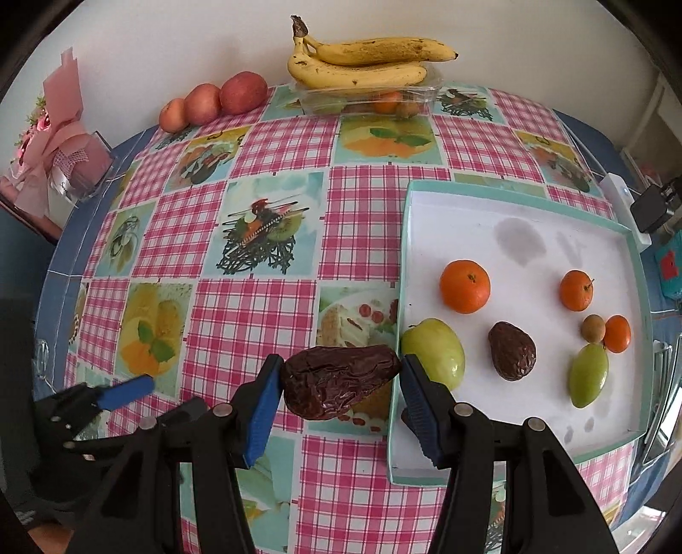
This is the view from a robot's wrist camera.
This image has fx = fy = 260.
<question>Which sits closer to the camera, the spot at pixel x=353, y=305 or the spot at pixel x=322, y=212, in this frame? Answer in a sentence.</question>
<answer>When the spot at pixel x=353, y=305 and the spot at pixel x=322, y=212 are compared by distance to the camera, the closer is the spot at pixel x=353, y=305.</answer>
<question>Figure out whether the spot at pixel x=157, y=400 or the spot at pixel x=555, y=318 is nearer the camera. Answer in a sentence.</question>
<answer>In this photo, of the spot at pixel x=555, y=318 and the spot at pixel x=157, y=400, the one closer to the camera is the spot at pixel x=555, y=318.</answer>
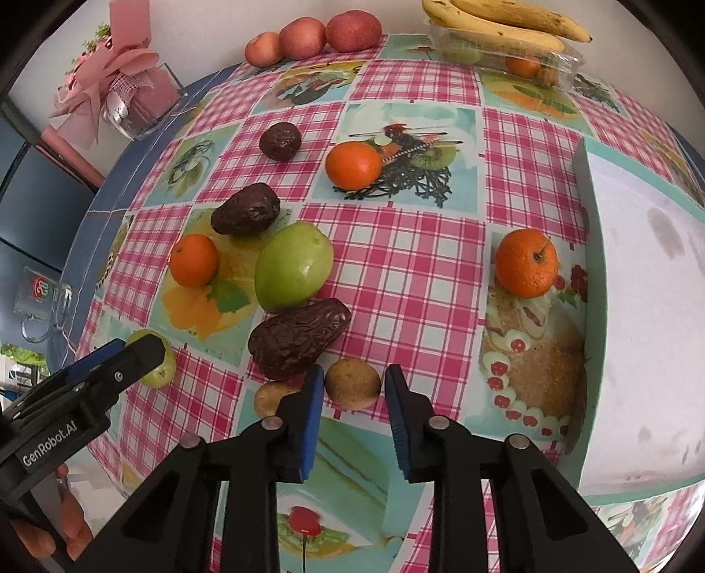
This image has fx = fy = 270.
<question>Which sits closer to the camera, the spot at pixel x=471, y=447 or the spot at pixel x=450, y=83, in this frame? Answer in a sentence.</question>
<answer>When the spot at pixel x=471, y=447 and the spot at pixel x=450, y=83 are compared by distance to the camera, the closer is the spot at pixel x=471, y=447.</answer>
<question>Figure out whether the spot at pixel x=177, y=112 or the spot at pixel x=518, y=319 is nearer the camera. Answer in a sentence.</question>
<answer>In this photo, of the spot at pixel x=518, y=319 and the spot at pixel x=177, y=112, the one closer to the camera is the spot at pixel x=518, y=319.</answer>
